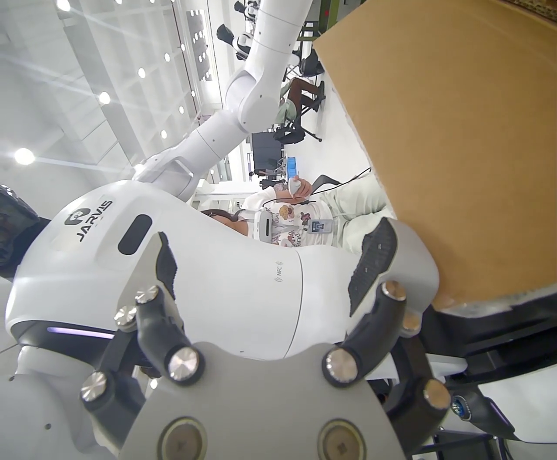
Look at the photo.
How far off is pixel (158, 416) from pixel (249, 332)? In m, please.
0.292 m.

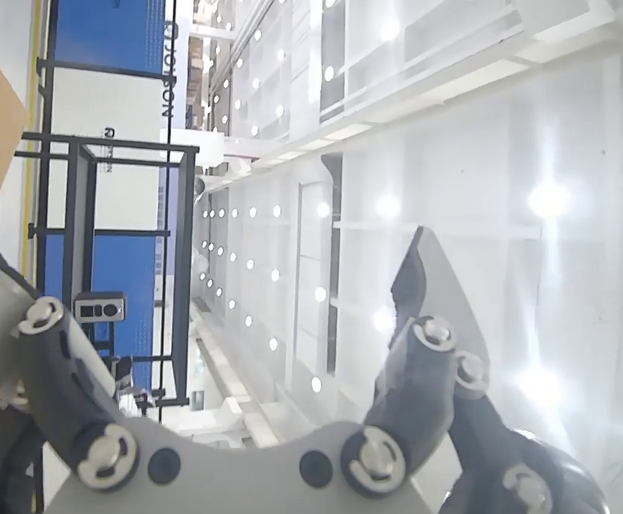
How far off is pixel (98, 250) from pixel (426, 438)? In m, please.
3.245 m.

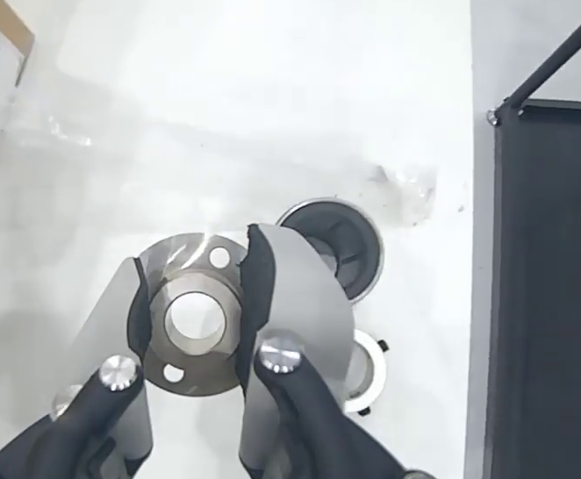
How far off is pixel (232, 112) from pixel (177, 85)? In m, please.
0.042 m.

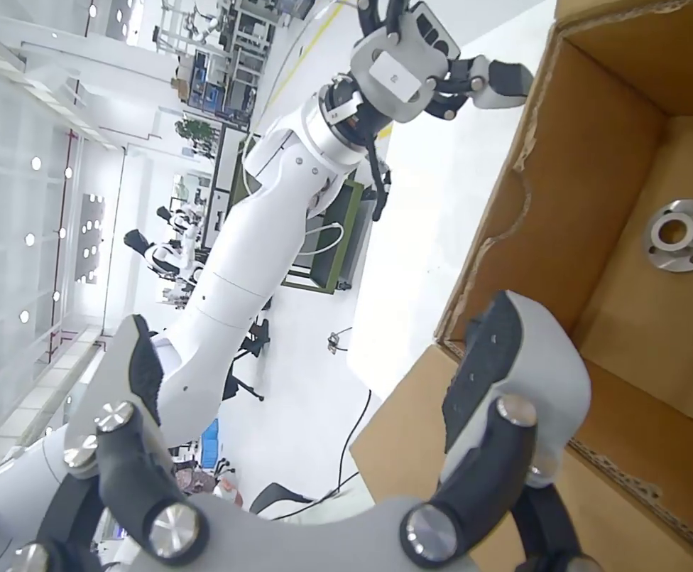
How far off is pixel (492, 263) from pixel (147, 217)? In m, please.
7.080 m.

